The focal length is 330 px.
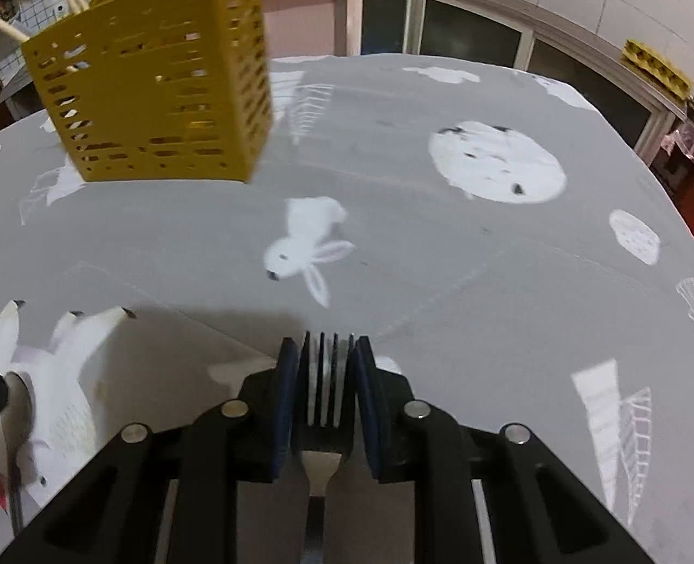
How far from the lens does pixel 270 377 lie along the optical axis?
0.092 metres

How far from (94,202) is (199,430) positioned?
20.7 cm

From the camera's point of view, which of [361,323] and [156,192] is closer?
[361,323]

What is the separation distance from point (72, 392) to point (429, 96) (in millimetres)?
327

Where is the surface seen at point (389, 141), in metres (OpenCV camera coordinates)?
(0.030, -0.096, 0.215)

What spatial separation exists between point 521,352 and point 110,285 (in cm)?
21.3

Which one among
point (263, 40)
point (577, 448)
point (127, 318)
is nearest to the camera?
point (577, 448)

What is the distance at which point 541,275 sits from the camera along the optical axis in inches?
6.45

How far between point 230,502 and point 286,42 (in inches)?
50.12

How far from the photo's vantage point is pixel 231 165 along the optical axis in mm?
186

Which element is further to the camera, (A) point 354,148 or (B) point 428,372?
(A) point 354,148

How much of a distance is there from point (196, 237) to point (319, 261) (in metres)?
0.070

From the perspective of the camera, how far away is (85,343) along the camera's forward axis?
13.0 cm

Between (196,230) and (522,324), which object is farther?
(196,230)

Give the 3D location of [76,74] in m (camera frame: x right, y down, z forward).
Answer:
(-0.159, -0.121, 0.119)

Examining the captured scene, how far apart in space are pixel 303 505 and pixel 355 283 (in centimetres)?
10.1

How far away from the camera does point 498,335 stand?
14.5 centimetres

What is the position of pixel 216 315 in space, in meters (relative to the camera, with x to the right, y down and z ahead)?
(-0.060, 0.016, 0.145)

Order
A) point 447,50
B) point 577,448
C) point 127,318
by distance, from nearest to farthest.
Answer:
1. point 577,448
2. point 127,318
3. point 447,50

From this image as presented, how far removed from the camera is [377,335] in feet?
0.474

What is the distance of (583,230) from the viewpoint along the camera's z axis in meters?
0.184

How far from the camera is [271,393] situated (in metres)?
0.084

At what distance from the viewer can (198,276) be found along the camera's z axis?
15.6 centimetres
